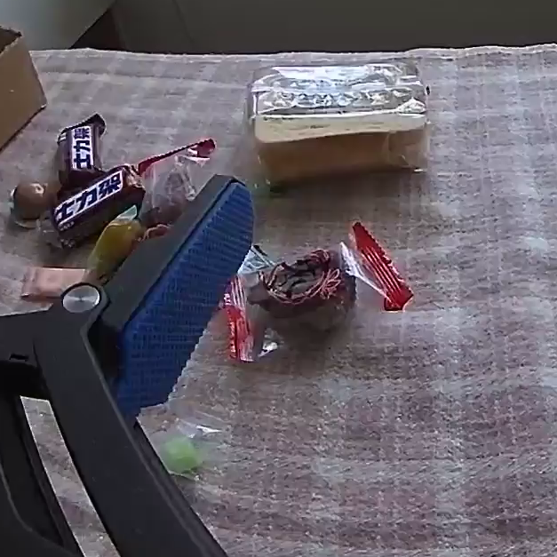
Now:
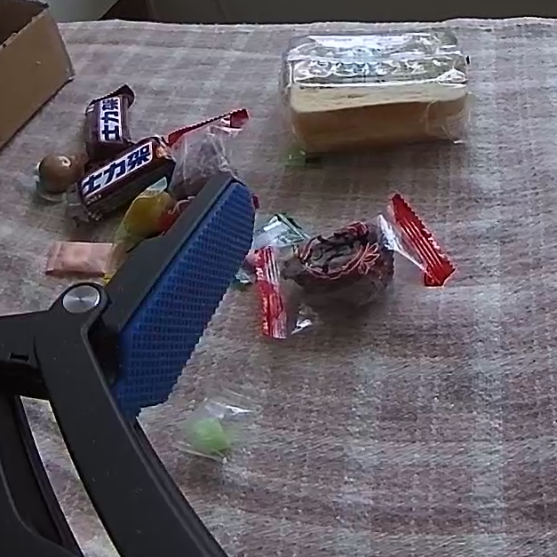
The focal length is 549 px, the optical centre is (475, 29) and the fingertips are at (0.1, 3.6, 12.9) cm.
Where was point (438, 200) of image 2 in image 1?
[399, 227]
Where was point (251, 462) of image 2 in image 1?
[223, 480]
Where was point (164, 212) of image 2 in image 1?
[135, 239]
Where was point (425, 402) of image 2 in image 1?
[388, 422]
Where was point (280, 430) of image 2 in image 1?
[249, 449]
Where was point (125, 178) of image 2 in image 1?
[97, 205]
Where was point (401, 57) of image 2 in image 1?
[363, 88]
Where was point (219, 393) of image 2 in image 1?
[190, 414]
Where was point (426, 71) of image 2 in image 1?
[387, 102]
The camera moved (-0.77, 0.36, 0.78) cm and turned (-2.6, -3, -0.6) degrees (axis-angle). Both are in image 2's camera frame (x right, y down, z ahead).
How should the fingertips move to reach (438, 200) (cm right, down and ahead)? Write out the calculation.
Match in image 1: (399, 227)
Lens distortion: too large to triangulate
Depth ≈ 27.8 cm
Right of the camera ≈ -1.9 cm
Down from the camera ≈ 9.0 cm
Offset = (right, down, depth) - fingertips = (-1.9, 9.0, 27.8) - (0.1, 3.6, 12.9) = (-2.0, 5.4, 14.9) cm
Between the fingers? no
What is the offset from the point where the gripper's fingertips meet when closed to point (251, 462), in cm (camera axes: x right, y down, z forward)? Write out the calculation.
Match in image 1: (223, 480)
Lens distortion: too large to triangulate
Depth ≈ 14.7 cm
Right of the camera ≈ -8.5 cm
Down from the camera ≈ 16.6 cm
Offset = (right, down, depth) - fingertips = (-8.5, 16.6, 14.7) - (0.1, 3.6, 12.9) = (-8.6, 13.0, 1.8) cm
Between the fingers? no
